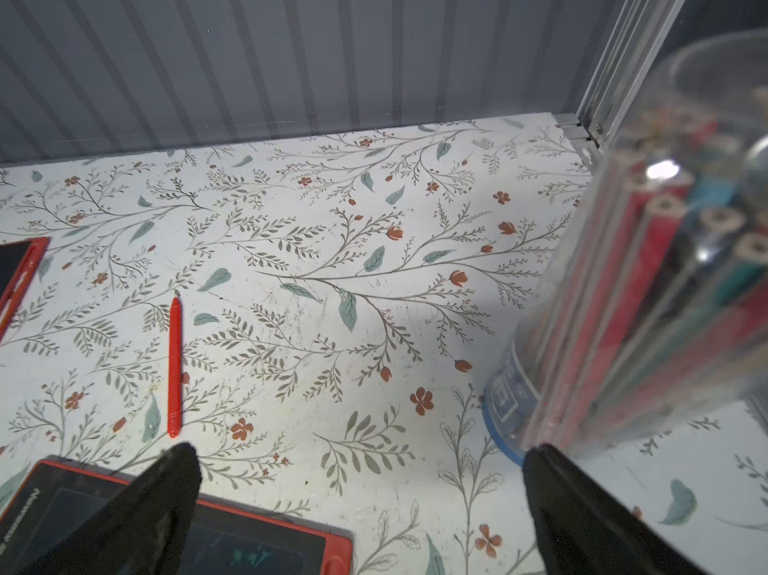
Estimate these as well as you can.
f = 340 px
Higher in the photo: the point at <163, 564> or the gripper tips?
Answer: The gripper tips
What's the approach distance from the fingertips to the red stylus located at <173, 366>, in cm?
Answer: About 13.8 cm
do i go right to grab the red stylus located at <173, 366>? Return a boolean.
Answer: False
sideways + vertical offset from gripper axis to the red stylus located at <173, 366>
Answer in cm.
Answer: 15.1 cm to the left, then 9.0 cm down
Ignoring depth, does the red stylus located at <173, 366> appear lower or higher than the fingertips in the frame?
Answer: Higher
